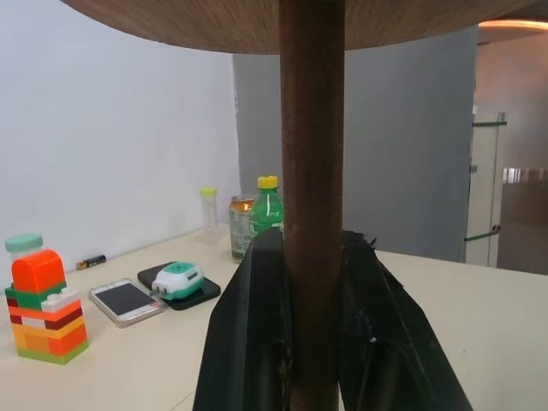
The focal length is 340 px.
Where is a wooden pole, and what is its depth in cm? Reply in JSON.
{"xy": [311, 23], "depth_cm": 6.6}
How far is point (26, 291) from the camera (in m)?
0.335
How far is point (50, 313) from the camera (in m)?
0.332
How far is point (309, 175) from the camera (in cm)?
6.6
